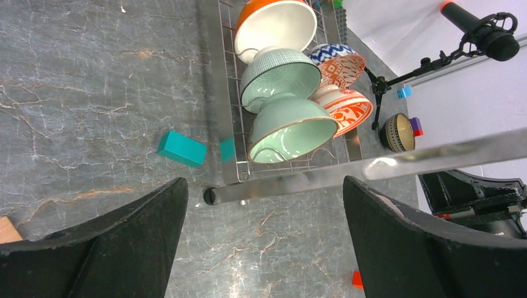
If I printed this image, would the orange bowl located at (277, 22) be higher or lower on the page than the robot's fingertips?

In the image, the orange bowl located at (277, 22) appears higher than the robot's fingertips.

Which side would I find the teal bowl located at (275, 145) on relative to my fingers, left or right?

To bring the tool in line with the teal bowl located at (275, 145), nudge it right.

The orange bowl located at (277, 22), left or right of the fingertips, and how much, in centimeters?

To line the gripper up with the orange bowl located at (277, 22), it needs to move 2cm right.

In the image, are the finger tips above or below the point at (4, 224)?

The finger tips appear above the point at (4, 224) in the image.

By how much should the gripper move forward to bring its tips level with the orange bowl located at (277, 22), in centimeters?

The gripper's remaining advance to be level with the orange bowl located at (277, 22) is 30cm.

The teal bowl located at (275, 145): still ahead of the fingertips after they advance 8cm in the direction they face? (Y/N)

Y.

